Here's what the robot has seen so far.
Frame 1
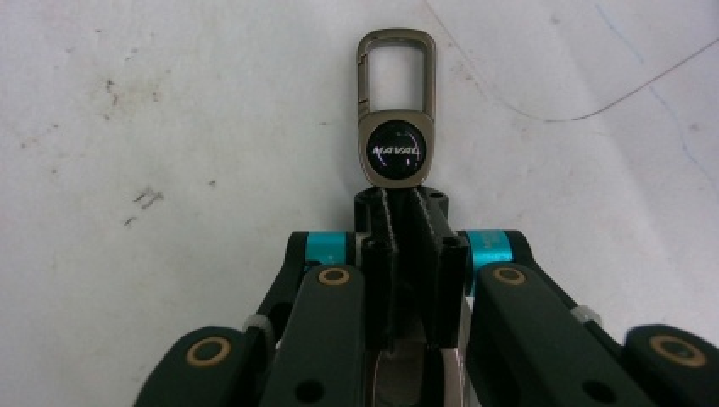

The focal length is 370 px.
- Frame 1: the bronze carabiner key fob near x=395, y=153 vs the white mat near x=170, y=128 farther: the white mat
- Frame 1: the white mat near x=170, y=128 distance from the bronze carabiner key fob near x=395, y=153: 0.071 metres
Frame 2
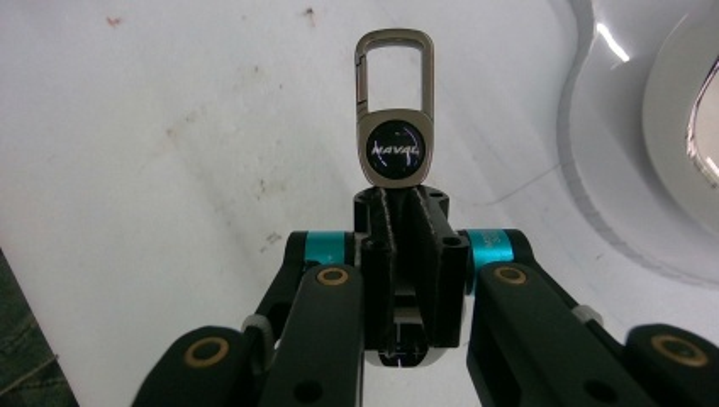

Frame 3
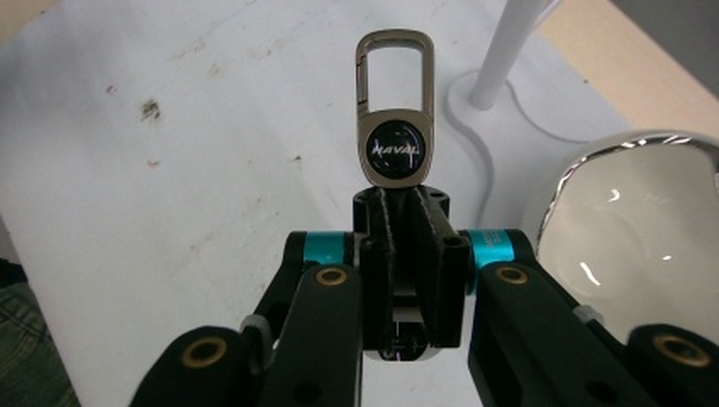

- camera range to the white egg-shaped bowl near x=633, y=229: 0.265 metres
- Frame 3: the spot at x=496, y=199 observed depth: 0.295 metres
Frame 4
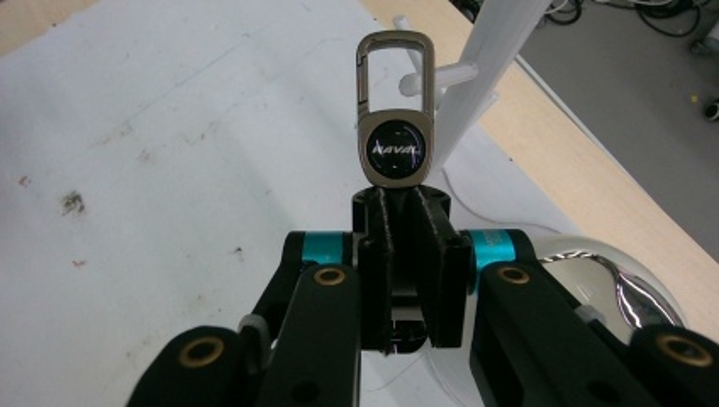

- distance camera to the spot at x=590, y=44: 1.200 metres
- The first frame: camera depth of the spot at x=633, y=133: 0.105 metres
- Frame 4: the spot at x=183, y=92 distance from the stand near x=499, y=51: 0.306 metres
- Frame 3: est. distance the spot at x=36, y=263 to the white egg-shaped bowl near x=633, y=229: 0.491 metres
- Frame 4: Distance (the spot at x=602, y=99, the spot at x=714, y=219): 0.467 metres
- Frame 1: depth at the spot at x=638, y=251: 0.110 metres
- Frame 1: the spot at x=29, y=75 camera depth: 0.109 metres
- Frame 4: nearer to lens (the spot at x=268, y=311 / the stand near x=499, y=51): the spot at x=268, y=311
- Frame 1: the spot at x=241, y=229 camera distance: 0.113 metres
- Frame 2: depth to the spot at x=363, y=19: 0.231 metres
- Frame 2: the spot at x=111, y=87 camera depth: 0.245 metres
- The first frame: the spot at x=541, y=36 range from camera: 0.103 metres
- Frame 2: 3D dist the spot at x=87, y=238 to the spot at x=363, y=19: 0.226 metres
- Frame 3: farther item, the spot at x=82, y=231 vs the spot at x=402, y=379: the spot at x=82, y=231
